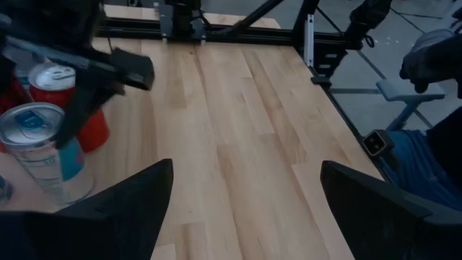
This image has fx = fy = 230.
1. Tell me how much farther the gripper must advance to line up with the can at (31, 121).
I'd say 10.4 centimetres.
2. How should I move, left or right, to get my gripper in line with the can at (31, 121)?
That's left.
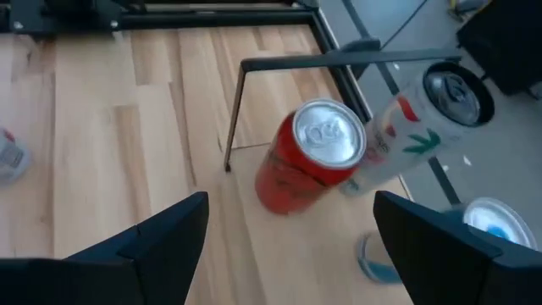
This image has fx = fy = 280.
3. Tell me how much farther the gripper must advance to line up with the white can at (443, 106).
I'd say 8.5 centimetres.
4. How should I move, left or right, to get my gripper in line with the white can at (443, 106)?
That's right.
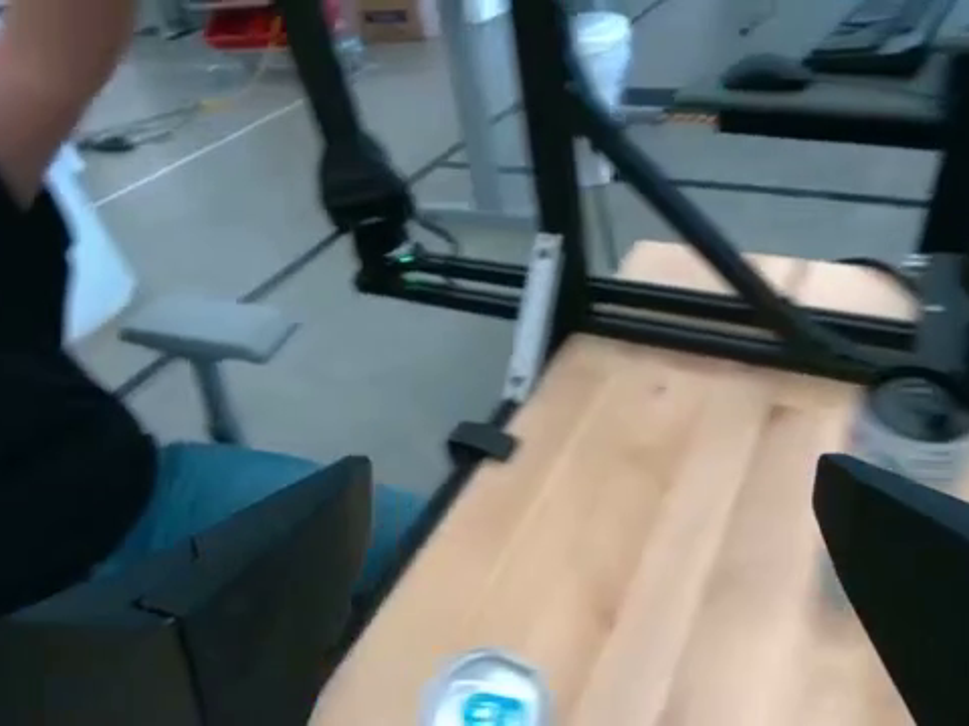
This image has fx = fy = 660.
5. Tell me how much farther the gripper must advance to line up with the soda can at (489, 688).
I'd say 10.0 centimetres.
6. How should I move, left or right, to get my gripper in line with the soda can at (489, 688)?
That's left.
